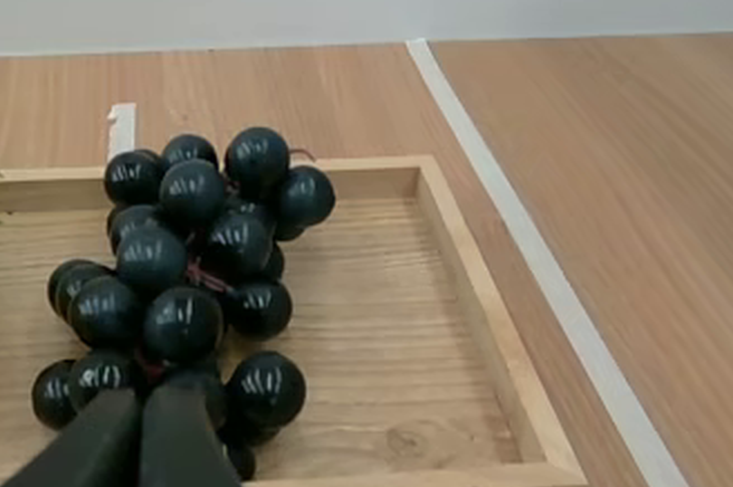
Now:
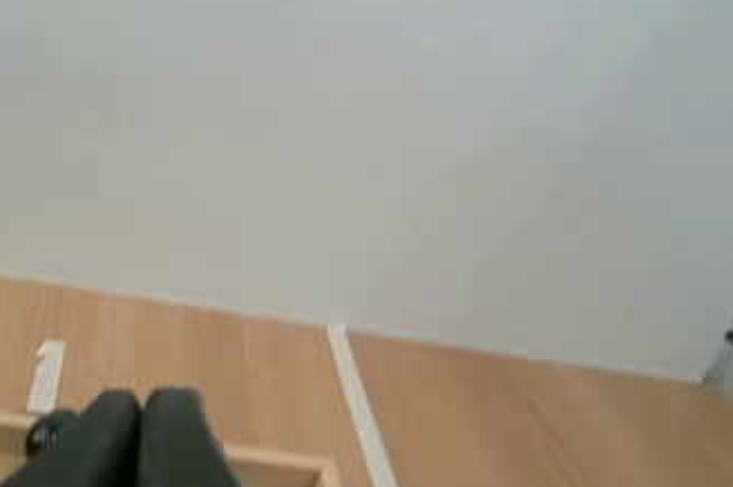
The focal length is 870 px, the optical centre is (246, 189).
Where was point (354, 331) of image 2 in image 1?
[435, 42]
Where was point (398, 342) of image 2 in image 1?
[485, 44]
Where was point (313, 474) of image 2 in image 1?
[413, 171]
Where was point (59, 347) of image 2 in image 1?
[129, 107]
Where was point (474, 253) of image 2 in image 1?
out of view
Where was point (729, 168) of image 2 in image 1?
out of view
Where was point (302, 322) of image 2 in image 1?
[378, 43]
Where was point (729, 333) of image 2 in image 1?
out of view
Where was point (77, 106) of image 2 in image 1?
out of view
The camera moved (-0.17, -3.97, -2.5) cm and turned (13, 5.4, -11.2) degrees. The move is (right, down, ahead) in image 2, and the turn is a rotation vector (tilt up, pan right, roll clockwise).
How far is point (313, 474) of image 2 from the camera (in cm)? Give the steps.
Match in image 1: (413, 171)
Lens distortion: small
Corrected for the turn = (413, 171) rotated by (-13, -5.4, 11.2) degrees = (313, 394)
Disparity in y = 394 - 474 = -80 px
Pixels from centre = 394 - 189 = 205 px
Depth = (focal length * move down - pixels from centre * move ahead) / disparity = (870 * (-3.97) - 205 * (-2.5)) / (-80) = (-3453.9 - (-512.5)) / (-80) = -2941.4 / (-80) = 36.8 cm
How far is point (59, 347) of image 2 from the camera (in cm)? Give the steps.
Match in image 1: (129, 107)
Lens distortion: small
Corrected for the turn = (129, 107) rotated by (-13, -5.4, 11.2) degrees = (43, 275)
Disparity in y = 275 - 347 = -72 px
Pixels from centre = 275 - 189 = 86 px
Depth = (focal length * move down - pixels from centre * move ahead) / disparity = (870 * (-3.97) - 86 * (-2.5)) / (-72) = (-3453.9 - (-215)) / (-72) = -3238.9 / (-72) = 45.0 cm
